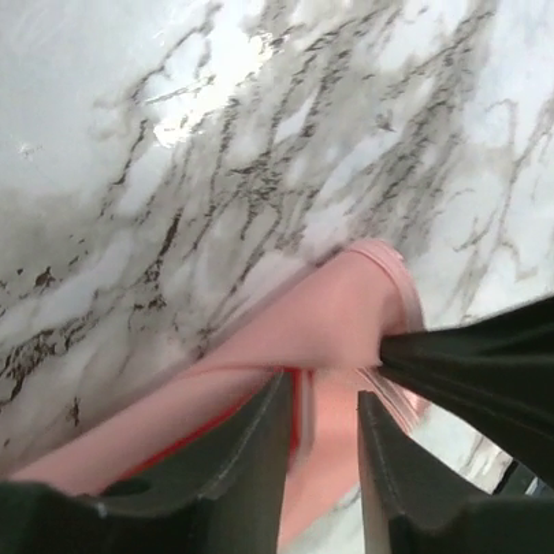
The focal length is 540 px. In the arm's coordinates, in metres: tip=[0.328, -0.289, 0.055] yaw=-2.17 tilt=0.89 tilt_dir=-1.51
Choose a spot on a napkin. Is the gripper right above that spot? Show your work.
Napkin: at (333, 319)
Going straight down, the gripper lands at: (285, 384)
Offset right in the image ≈ 0.018 m
Offset up in the image ≈ 0.016 m
Image right, in the arm's axes = (cos(yaw), sin(yaw)) = (cos(-2.17), sin(-2.17)) = (-0.564, -0.826)
Image up, in the arm's axes = (-sin(yaw), cos(yaw)) = (0.826, -0.564)
Move = offset right × image right + offset up × image up = 0.018 × (-0.564, -0.826) + 0.016 × (0.826, -0.564) = (0.003, -0.024) m
New position = tip + move = (0.328, -0.289) + (0.003, -0.024) = (0.331, -0.313) m
Length of the move = √(0.003² + (-0.024)²) = 0.024 m
Lined up (within 0.02 m)? 0.024 ≥ 0.02, so no
